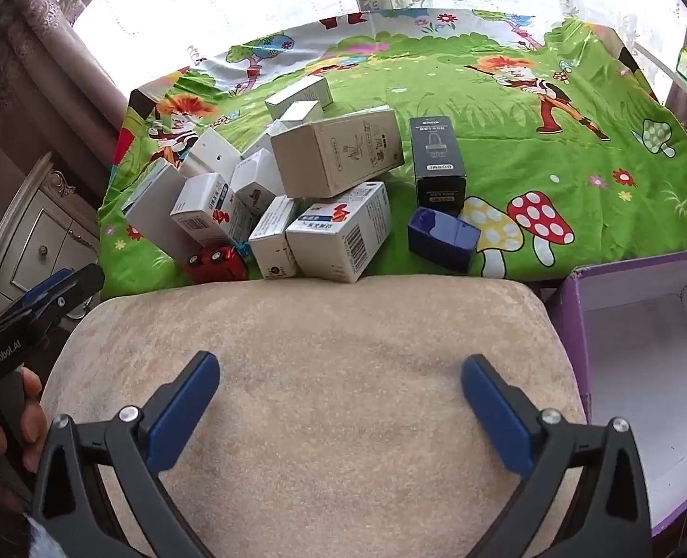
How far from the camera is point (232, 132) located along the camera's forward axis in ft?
1.250

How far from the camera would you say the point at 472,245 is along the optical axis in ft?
0.565

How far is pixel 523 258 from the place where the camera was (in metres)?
0.185

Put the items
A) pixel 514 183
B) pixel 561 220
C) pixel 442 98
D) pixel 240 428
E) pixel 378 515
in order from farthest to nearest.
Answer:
pixel 442 98 > pixel 514 183 > pixel 561 220 > pixel 240 428 > pixel 378 515

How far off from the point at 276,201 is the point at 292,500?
204 mm

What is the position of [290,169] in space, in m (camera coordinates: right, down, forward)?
(-0.037, -0.077, 0.191)

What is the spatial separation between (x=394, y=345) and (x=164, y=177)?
0.229 meters

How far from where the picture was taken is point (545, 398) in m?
0.098

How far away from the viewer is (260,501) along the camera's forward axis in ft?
0.243

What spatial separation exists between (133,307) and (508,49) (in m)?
0.675

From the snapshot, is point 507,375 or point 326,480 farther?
point 507,375

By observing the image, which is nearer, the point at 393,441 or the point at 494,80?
the point at 393,441

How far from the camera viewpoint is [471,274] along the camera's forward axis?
192mm

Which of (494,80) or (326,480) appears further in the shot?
(494,80)

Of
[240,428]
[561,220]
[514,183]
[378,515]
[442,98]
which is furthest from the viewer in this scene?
[442,98]

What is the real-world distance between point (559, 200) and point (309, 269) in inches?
8.73

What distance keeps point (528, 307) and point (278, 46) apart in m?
0.698

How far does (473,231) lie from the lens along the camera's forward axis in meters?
0.175

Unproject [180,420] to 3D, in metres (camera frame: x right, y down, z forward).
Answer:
(-0.052, 0.046, 0.074)

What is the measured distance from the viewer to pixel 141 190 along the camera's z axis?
7.91 inches

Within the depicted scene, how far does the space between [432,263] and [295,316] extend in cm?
11.2

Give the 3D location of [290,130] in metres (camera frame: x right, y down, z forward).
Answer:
(-0.035, -0.099, 0.172)

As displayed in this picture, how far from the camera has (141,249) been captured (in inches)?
11.99
